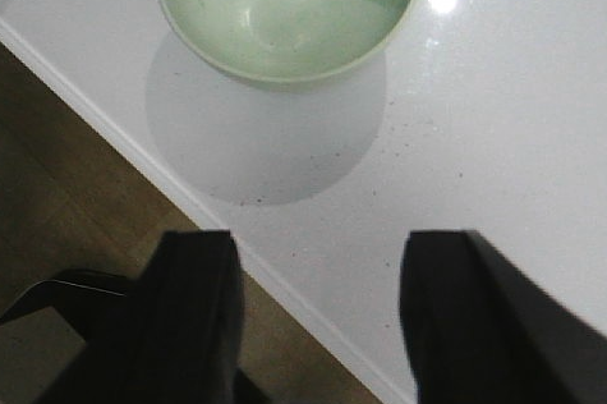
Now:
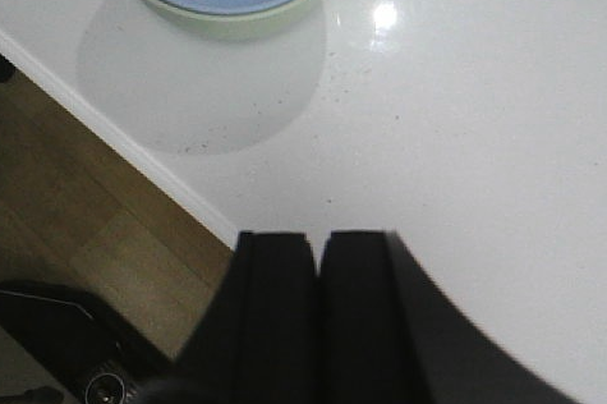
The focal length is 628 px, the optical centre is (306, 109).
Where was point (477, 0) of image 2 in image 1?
[548, 49]
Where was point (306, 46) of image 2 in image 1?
[366, 98]
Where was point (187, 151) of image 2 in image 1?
[244, 206]
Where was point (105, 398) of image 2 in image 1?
hidden
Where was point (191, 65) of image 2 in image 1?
[249, 116]
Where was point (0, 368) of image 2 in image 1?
[62, 366]
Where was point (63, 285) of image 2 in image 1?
[121, 278]
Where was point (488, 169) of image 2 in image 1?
[557, 236]
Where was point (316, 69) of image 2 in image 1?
[376, 122]
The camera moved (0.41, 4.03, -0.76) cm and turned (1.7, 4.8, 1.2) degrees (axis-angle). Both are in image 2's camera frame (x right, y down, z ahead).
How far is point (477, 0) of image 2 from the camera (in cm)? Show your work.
Same point in image 1: (548, 49)
Lens distortion: small
With the camera's turn undone = (548, 49) rotated by (-1.7, -4.8, -1.2) degrees = (488, 65)
Parallax in y = 65 - 0 = 65 px
Pixels from centre = 65 - 109 = -44 px
Depth = (focal length * move down - pixels from centre * move ahead) / parallax = (628 * 4.03 - (-44) * (-0.76)) / 65 = (2530.84 - 33.44) / 65 = 2497.4 / 65 = 38.4 cm
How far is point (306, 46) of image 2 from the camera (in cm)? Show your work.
Same point in image 1: (366, 98)
Lens distortion: small
With the camera's turn undone = (366, 98) rotated by (-1.7, -4.8, -1.2) degrees = (313, 116)
Parallax in y = 116 - 46 = 70 px
Pixels from centre = 116 - 109 = 7 px
Depth = (focal length * move down - pixels from centre * move ahead) / parallax = (628 * 4.03 - 7 * (-0.76)) / 70 = (2530.84 - (-5.32)) / 70 = 2536.16 / 70 = 36.2 cm
